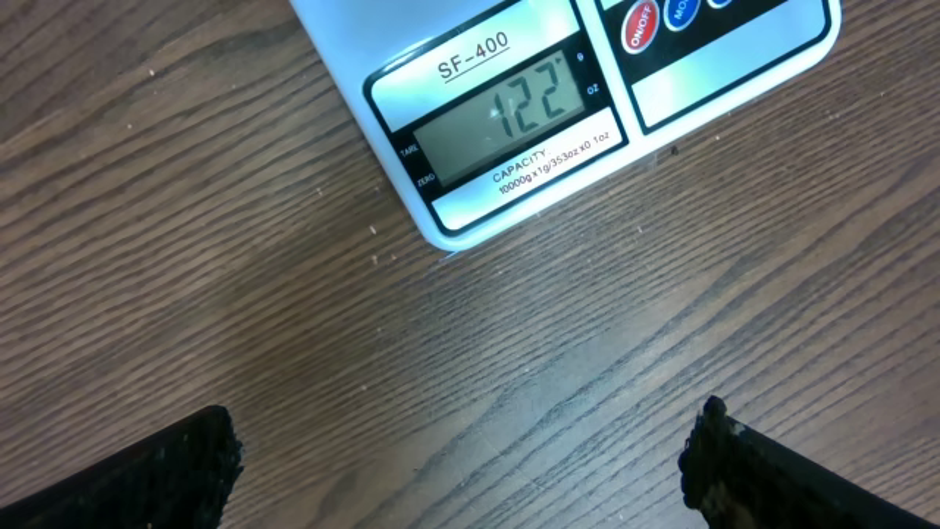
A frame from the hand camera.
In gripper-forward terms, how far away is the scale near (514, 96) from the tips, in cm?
approximately 8.4 centimeters
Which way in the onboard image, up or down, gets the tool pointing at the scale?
up
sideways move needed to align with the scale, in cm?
right: 1.4 centimeters
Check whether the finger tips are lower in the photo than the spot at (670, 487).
no
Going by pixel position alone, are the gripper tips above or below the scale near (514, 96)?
below
